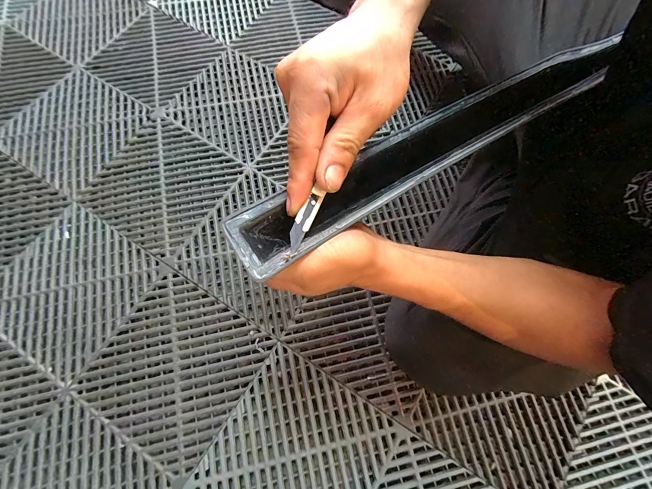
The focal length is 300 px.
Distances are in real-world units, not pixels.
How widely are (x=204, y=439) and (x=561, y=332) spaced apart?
0.410 m

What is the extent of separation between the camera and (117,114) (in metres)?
0.529

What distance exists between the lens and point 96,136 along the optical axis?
0.513m

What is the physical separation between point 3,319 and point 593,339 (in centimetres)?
68.4

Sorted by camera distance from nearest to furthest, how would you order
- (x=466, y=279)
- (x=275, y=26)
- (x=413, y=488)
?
1. (x=466, y=279)
2. (x=413, y=488)
3. (x=275, y=26)

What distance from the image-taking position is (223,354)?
1.369 ft

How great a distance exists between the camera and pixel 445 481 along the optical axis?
0.372 metres

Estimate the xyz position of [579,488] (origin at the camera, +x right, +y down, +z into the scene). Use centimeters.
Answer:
(31.6, 30.4, 37.4)

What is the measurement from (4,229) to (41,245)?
0.064m

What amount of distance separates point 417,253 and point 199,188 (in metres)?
0.386

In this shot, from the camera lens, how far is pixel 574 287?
0.828 feet

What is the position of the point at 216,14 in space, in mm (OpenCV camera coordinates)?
(-226, -473, 618)

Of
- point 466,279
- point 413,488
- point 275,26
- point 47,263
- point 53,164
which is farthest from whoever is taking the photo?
point 275,26

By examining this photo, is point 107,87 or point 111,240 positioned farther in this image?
point 107,87

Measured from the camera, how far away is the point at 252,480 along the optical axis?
371mm

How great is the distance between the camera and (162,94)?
54.3cm

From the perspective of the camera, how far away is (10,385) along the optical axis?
395mm

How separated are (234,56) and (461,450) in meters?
0.746

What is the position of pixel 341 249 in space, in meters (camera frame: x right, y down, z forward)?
(0.010, 0.003, 0.199)

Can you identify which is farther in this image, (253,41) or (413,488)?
(253,41)

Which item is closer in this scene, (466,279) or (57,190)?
(466,279)

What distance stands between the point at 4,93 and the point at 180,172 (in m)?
0.364

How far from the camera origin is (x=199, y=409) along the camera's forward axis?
0.394 metres
